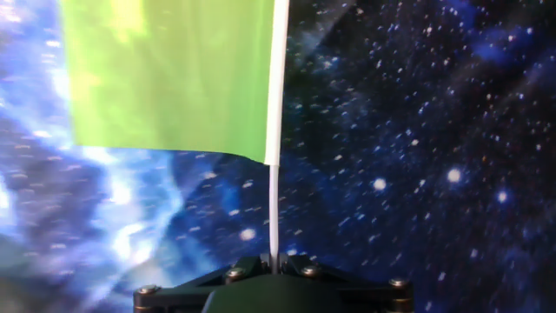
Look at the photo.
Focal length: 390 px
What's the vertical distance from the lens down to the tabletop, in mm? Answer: 302 mm.
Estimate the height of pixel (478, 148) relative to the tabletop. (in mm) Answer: 0 mm.
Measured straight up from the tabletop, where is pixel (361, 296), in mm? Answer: 182 mm.
